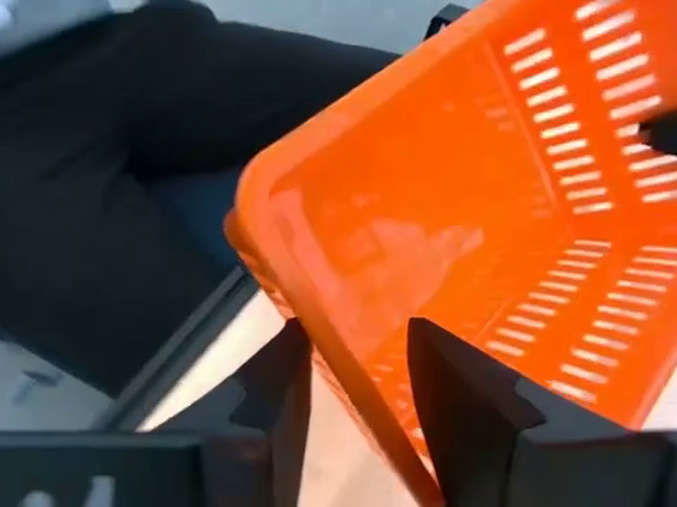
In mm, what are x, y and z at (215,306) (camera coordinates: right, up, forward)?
(-72, -31, 264)

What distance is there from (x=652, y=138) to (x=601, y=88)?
0.086ft

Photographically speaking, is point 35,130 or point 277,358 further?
point 35,130

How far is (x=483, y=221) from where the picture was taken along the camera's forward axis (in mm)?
186

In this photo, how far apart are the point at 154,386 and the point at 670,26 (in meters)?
0.26

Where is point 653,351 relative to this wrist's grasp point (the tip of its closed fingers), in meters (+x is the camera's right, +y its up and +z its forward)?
(0.088, -0.010, 0.030)

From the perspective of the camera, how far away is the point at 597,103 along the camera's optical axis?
169 mm

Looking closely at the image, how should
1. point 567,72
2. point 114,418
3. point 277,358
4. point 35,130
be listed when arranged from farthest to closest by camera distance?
point 35,130, point 114,418, point 567,72, point 277,358

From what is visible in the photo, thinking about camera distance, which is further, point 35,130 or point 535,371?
point 35,130

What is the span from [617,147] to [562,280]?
0.05m

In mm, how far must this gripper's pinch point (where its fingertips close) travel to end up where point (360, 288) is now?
55

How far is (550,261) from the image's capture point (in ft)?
0.61

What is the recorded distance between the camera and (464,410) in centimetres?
7.4

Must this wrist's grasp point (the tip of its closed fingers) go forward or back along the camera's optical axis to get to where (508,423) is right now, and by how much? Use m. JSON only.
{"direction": "back", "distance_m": 0.049}

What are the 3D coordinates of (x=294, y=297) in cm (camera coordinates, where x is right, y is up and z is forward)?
(-0.8, -0.8, 8.5)

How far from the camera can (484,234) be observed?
0.611 ft

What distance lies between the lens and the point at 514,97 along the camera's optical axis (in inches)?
7.11

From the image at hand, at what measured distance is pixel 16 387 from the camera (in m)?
0.54

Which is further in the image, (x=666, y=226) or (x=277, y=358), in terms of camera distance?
(x=666, y=226)

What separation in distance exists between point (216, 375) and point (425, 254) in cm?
14.0

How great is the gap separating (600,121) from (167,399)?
9.29 inches

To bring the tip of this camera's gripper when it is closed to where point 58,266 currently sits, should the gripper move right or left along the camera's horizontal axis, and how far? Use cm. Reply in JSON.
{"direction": "left", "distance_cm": 22.0}

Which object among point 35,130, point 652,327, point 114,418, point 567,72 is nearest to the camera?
point 652,327

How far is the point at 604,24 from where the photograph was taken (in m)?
0.15

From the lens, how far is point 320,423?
248 mm

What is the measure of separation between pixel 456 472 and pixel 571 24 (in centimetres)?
15.5

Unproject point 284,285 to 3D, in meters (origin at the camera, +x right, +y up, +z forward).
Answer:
(-0.010, -0.006, 0.084)
